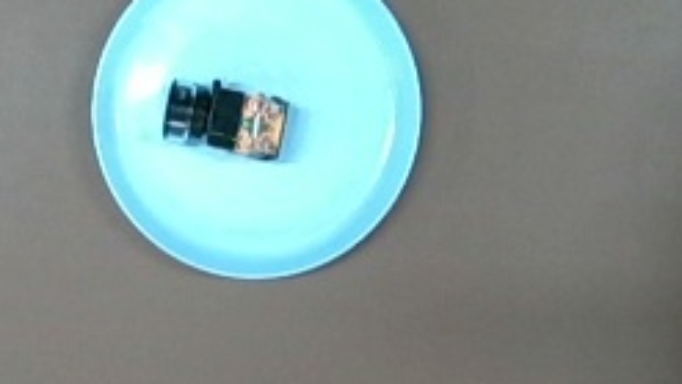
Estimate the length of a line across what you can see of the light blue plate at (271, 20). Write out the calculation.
Physical size ≈ 18.6 cm
Edge pixels: (92, 111), (421, 111)
Apparent size = 421 - 92 = 329 px
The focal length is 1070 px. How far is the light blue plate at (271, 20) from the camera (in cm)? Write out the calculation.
Distance = focal length · physical size / apparent size = 1070 · 18.6 / 329 = 60.5 cm
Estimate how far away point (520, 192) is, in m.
0.627
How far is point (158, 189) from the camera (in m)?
0.624
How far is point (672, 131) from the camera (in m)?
0.618
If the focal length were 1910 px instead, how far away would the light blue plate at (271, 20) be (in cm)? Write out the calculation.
Distance = focal length · physical size / apparent size = 1910 · 18.6 / 329 = 108.0 cm
